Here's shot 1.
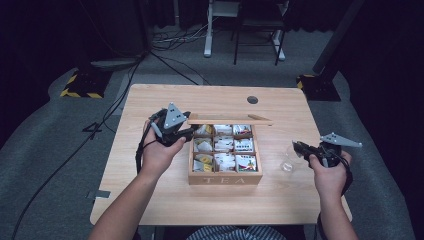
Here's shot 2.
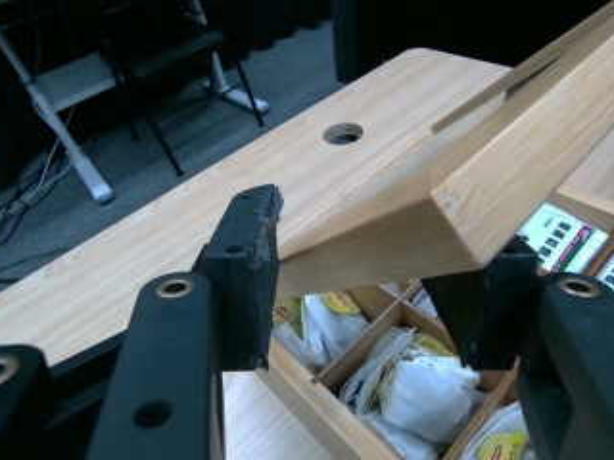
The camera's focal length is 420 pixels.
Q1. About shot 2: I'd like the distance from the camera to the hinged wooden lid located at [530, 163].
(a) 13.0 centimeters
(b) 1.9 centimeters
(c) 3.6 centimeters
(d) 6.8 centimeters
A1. (d)

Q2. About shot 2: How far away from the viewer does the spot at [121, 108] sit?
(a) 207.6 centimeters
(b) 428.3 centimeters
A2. (a)

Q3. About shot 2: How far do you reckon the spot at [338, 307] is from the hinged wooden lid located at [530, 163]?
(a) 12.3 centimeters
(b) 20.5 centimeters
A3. (b)

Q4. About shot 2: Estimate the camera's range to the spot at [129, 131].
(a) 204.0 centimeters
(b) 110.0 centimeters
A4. (a)

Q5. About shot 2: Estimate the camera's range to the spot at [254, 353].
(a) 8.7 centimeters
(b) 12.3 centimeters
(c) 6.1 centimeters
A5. (a)

